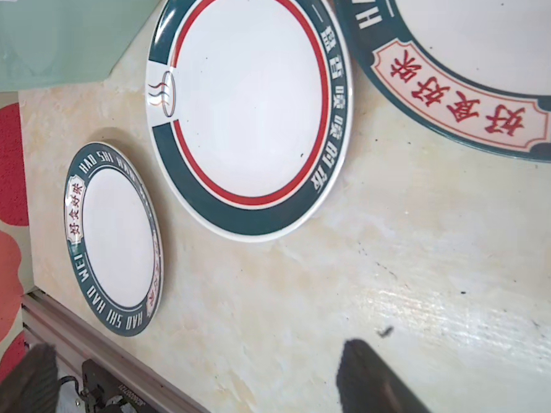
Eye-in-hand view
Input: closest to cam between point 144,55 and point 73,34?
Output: Point 73,34
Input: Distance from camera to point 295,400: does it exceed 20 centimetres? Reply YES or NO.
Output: YES
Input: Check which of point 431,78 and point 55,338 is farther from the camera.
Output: Point 55,338
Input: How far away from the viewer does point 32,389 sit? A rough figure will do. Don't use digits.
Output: Eight centimetres
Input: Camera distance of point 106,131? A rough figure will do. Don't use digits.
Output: Forty centimetres
